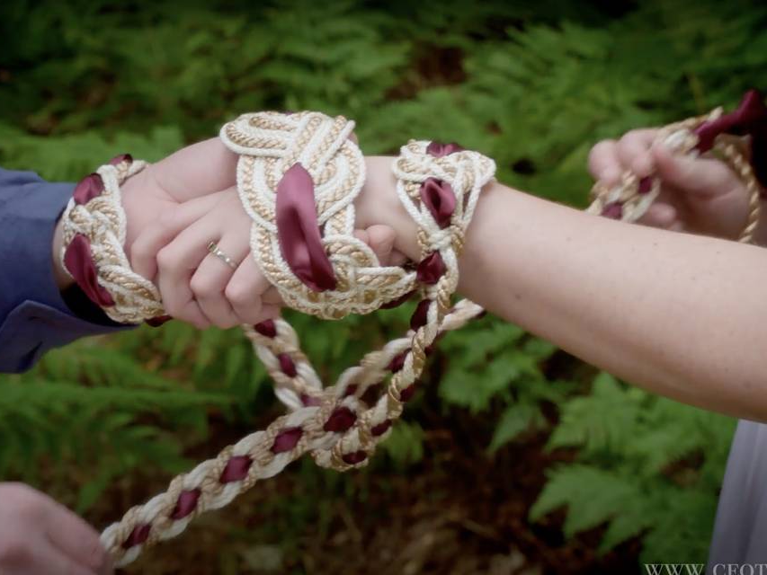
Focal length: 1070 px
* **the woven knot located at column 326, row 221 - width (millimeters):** 70
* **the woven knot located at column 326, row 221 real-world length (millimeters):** 120
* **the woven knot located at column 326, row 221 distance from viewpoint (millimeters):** 582
